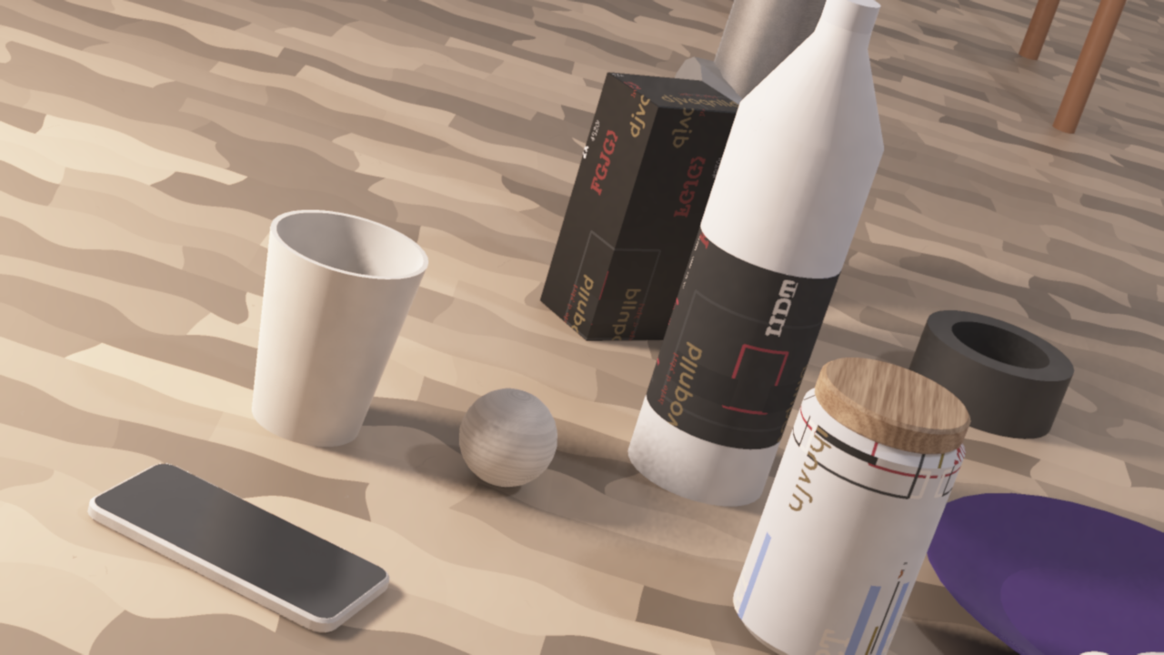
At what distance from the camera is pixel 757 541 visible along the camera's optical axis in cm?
108.1

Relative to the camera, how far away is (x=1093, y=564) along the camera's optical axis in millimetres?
1275

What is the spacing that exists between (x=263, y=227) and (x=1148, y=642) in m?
0.660

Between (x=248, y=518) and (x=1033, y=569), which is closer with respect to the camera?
(x=248, y=518)

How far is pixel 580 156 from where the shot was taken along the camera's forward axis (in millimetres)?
1783

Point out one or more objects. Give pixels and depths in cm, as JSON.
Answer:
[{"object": "cup", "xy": [329, 322], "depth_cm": 110.0}, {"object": "phone", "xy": [241, 547], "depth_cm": 100.4}]

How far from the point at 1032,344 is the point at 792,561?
0.523m

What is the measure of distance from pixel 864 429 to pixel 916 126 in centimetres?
126.0

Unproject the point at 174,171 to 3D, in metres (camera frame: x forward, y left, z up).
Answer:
(1.472, 0.300, 0.115)

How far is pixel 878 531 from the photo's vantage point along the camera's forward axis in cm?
103.2

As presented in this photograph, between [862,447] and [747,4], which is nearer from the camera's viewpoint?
[862,447]

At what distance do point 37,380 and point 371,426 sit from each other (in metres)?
0.193

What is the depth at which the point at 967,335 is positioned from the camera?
1.519 meters

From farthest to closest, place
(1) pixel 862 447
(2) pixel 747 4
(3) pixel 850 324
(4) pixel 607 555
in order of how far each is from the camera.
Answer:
(3) pixel 850 324 > (2) pixel 747 4 > (4) pixel 607 555 > (1) pixel 862 447

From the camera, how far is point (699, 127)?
4.459ft

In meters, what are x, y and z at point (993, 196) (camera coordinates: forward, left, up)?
(2.051, -0.421, 0.135)

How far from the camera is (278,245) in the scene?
1100 mm

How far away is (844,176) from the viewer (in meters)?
1.139
